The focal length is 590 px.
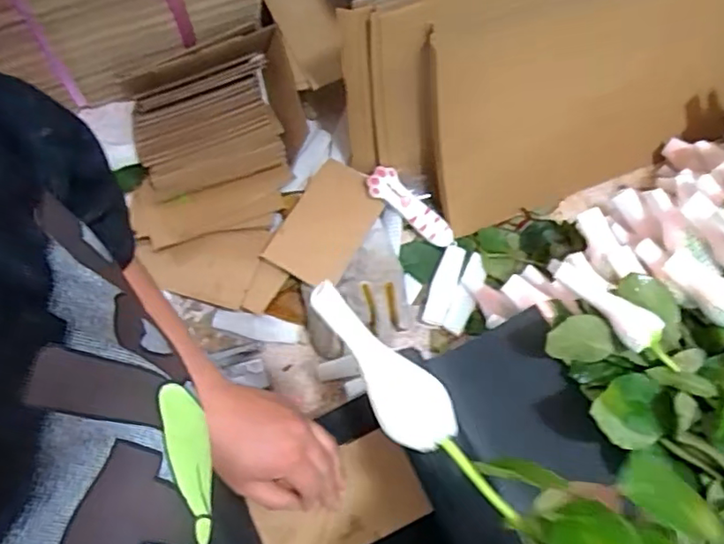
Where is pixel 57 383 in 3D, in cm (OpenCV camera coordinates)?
(-12.2, 4.5, 23.9)

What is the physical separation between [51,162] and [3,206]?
110 mm

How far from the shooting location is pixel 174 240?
1.992ft

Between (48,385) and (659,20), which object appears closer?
(48,385)

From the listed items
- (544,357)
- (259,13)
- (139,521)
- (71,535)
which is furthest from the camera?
(259,13)

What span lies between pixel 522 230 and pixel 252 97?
0.331 m

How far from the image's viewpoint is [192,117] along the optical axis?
2.071ft

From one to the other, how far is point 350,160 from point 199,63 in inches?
7.57

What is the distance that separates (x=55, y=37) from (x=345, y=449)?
0.468 metres

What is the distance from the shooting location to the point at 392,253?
63.0 centimetres

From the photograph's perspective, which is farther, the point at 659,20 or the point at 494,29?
the point at 659,20

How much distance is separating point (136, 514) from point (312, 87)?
1.605 feet

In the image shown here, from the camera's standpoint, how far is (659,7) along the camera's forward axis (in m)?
0.584

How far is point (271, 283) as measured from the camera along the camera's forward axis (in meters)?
0.587

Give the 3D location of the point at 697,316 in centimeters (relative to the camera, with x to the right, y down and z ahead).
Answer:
(28.0, 3.7, 49.5)

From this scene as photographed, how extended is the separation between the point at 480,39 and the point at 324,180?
0.212 meters

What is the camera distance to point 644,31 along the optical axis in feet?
1.958

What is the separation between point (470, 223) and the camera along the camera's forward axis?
656 millimetres

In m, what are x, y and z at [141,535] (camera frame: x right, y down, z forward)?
(-0.094, 0.112, 0.252)

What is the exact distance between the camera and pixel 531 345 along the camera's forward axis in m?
0.524

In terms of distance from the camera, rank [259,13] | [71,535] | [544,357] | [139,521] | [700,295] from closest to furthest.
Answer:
[71,535], [139,521], [700,295], [544,357], [259,13]

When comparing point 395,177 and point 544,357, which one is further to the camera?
point 395,177

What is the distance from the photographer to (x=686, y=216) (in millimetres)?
469
